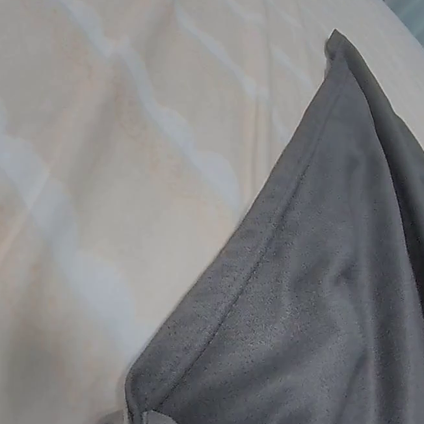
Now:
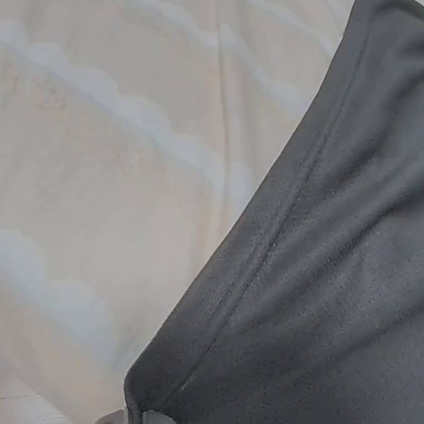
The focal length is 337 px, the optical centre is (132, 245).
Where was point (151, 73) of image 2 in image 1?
[15, 65]
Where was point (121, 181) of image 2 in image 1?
out of view
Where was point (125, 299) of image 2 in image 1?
out of view
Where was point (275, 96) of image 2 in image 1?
[152, 123]
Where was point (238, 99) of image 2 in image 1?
[102, 115]
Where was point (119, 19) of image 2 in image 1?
[17, 3]
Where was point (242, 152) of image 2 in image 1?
[76, 173]
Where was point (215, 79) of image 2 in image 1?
[87, 87]
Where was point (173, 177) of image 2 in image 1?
out of view
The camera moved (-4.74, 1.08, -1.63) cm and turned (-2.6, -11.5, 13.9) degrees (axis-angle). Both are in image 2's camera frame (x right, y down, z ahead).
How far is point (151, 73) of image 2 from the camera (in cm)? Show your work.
Same point in image 1: (15, 65)
Lens distortion: too large to triangulate
Estimated depth ~ 14.3 cm
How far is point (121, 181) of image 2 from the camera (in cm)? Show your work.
Same point in image 1: out of view, so can't triangulate
Estimated depth ~ 12.1 cm
